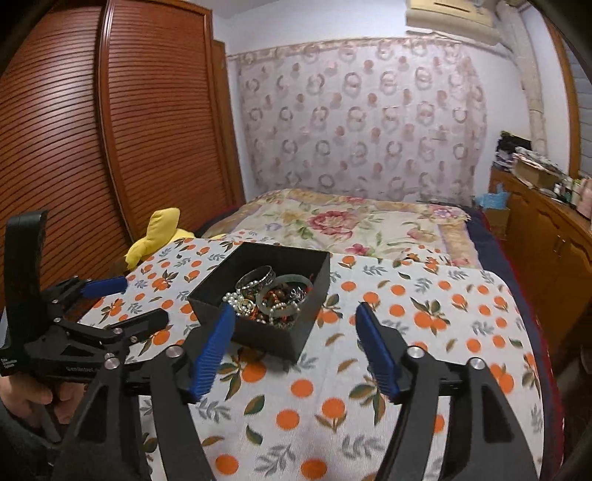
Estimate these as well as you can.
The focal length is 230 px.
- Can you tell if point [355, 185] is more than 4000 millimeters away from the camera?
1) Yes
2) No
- 2)
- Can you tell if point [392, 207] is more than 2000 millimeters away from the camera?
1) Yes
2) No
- 2)
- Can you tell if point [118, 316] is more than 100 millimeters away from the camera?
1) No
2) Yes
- 2)
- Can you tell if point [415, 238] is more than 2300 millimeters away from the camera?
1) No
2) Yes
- 1)
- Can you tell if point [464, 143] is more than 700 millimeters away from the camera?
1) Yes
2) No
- 1)
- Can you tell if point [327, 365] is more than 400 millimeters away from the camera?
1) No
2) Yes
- 1)
